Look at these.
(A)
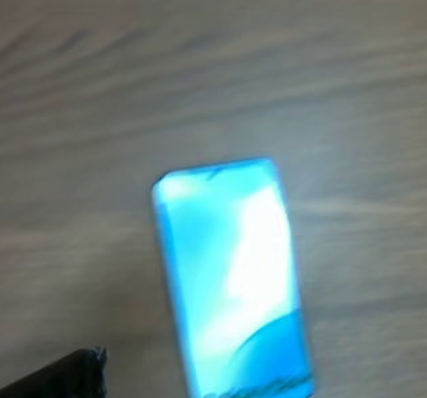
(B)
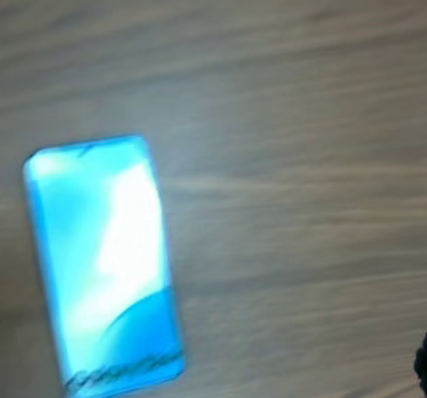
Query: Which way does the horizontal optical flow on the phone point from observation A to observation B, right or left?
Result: left
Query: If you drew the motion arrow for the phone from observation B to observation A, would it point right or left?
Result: right
